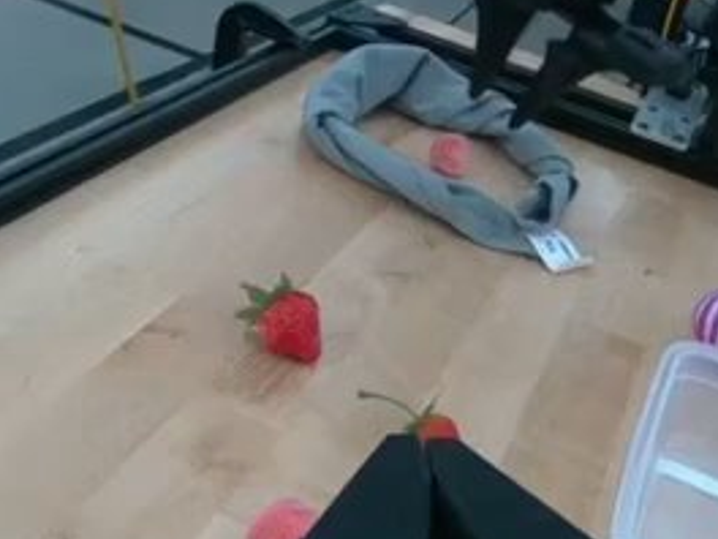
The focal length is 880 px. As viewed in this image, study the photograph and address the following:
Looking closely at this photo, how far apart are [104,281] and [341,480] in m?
0.18

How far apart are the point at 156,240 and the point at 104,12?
3.00m

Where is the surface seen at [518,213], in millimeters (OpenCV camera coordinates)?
(107, -37, 601)

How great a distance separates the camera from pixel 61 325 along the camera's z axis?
436 millimetres

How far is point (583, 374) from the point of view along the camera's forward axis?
488 millimetres

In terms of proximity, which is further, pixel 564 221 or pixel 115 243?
pixel 564 221

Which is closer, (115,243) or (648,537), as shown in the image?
(648,537)

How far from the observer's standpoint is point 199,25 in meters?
3.27

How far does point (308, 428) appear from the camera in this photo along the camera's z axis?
0.41 m

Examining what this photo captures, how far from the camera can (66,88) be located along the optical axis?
8.850ft

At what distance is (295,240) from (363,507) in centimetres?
46.6

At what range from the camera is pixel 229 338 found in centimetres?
45.3

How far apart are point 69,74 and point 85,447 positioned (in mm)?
2620

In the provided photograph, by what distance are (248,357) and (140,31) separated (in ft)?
9.60

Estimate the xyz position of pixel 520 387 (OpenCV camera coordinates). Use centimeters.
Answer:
(8.6, 6.4, 46.8)

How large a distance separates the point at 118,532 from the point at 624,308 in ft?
1.15

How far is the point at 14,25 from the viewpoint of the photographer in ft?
9.88

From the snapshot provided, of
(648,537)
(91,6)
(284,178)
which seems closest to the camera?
(648,537)

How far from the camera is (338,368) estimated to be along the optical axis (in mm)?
451

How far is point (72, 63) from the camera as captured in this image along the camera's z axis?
111.57 inches

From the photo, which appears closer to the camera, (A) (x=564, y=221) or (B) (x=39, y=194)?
(B) (x=39, y=194)

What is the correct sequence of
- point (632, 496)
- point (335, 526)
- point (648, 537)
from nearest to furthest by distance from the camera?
1. point (335, 526)
2. point (632, 496)
3. point (648, 537)

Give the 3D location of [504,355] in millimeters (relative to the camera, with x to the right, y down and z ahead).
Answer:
(81, 48, 489)
